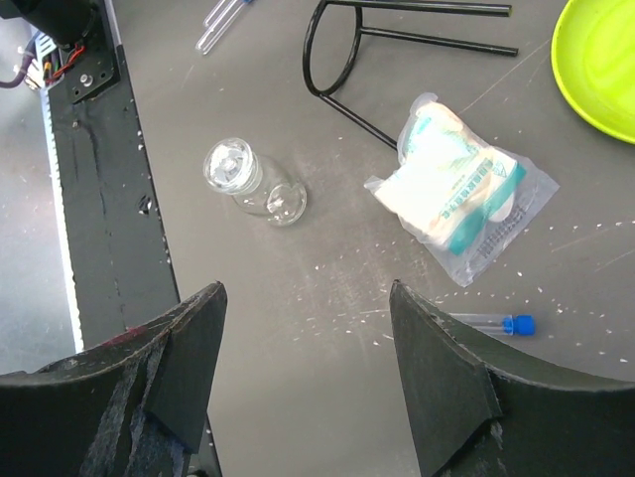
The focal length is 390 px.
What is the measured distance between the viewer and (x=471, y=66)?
1.001ft

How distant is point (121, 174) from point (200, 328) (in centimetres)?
35.2

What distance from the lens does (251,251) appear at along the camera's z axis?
341mm

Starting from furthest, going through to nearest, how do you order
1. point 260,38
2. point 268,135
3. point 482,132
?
point 260,38
point 268,135
point 482,132

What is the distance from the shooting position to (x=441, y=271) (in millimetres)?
285

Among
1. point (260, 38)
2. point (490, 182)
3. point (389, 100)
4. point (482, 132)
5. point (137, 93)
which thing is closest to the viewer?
point (490, 182)

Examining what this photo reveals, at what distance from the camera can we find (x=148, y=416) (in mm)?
80

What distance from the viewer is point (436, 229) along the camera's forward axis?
262 mm

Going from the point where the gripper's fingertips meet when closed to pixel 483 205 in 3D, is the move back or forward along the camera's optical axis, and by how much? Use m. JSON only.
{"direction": "forward", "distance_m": 0.109}

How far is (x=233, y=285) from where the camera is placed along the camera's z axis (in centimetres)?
34.1

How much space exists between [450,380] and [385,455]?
22.5 cm

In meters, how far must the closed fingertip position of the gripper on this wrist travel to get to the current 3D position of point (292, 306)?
0.17

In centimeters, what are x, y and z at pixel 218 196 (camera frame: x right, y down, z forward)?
(-9.2, -4.3, 36.4)

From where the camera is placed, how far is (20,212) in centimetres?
44.7

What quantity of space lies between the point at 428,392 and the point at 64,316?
1.351ft

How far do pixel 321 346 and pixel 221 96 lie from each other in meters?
0.26

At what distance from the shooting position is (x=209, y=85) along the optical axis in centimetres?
39.3

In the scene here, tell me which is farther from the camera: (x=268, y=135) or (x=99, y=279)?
(x=99, y=279)

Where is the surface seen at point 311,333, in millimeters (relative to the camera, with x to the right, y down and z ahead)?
(-5, 73, 309)

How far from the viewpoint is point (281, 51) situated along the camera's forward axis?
37.0 centimetres

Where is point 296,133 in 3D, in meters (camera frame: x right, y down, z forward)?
(-0.019, -0.097, 0.348)

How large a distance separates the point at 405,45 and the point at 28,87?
1.551ft

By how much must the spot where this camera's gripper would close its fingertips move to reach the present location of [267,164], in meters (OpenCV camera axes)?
(-0.032, -0.076, 0.132)

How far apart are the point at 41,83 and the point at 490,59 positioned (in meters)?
0.52

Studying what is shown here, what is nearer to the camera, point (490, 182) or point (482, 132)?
point (490, 182)

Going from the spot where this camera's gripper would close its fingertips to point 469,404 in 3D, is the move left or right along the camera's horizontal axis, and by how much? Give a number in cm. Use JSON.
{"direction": "right", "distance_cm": 3.3}

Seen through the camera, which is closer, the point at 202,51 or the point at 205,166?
the point at 205,166
